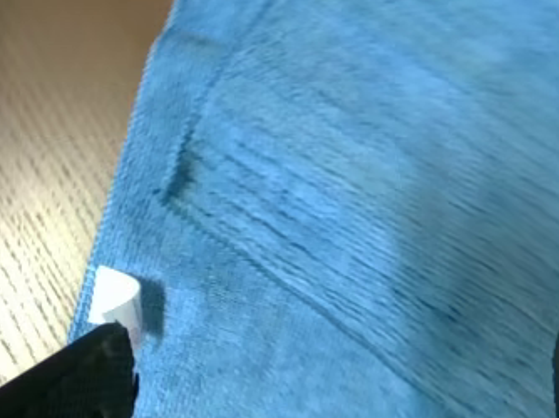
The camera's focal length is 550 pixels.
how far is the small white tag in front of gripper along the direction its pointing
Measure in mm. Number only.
93
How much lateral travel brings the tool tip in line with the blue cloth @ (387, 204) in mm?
right: 19
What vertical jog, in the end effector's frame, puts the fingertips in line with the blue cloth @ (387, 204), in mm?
down: 29
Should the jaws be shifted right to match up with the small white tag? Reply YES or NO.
NO
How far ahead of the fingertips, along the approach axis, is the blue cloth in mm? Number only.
112
